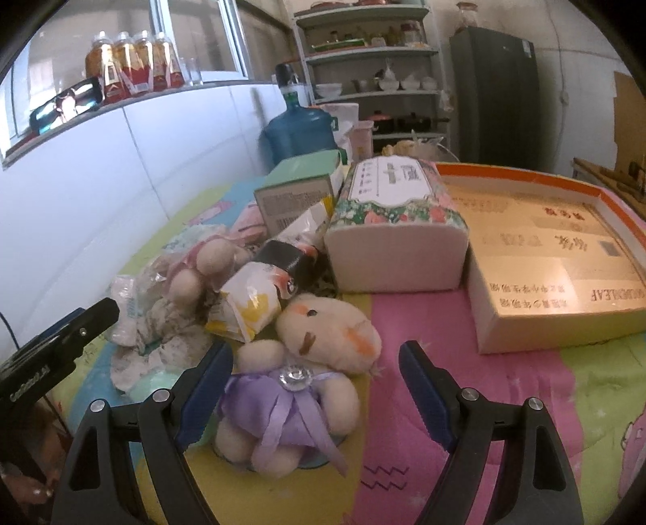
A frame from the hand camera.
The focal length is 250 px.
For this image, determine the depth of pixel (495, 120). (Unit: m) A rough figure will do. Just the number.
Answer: 1.12
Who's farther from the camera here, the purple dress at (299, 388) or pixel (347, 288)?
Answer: pixel (347, 288)
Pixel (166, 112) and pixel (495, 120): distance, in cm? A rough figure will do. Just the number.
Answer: 184
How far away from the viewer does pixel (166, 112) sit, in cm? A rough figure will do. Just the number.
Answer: 38
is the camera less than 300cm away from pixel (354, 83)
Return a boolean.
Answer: True
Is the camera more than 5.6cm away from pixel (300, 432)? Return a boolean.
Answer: True
